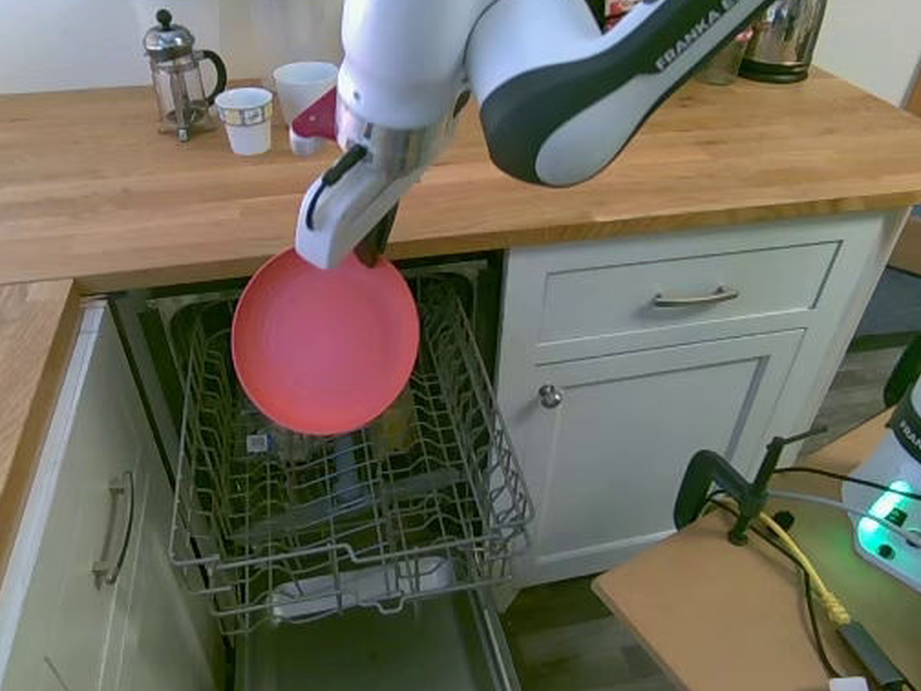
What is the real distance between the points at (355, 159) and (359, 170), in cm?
1.4
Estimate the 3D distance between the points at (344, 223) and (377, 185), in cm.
4.8
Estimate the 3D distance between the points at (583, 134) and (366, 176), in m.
0.184
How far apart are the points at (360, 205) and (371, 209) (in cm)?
2.1
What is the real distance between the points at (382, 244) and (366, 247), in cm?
1.7
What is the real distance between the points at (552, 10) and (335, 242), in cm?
23.6
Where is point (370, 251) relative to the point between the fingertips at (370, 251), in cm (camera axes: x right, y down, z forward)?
0.1, 0.2, -1.7
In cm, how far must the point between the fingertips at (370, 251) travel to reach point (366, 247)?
1.9
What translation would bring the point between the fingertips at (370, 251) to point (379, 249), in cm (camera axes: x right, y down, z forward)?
1.0, 0.0, -1.7
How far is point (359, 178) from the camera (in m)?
0.562
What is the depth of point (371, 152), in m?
0.557
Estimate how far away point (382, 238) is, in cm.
70.9
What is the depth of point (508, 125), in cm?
45.5
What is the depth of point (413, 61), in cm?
48.0
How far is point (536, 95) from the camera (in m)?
0.441
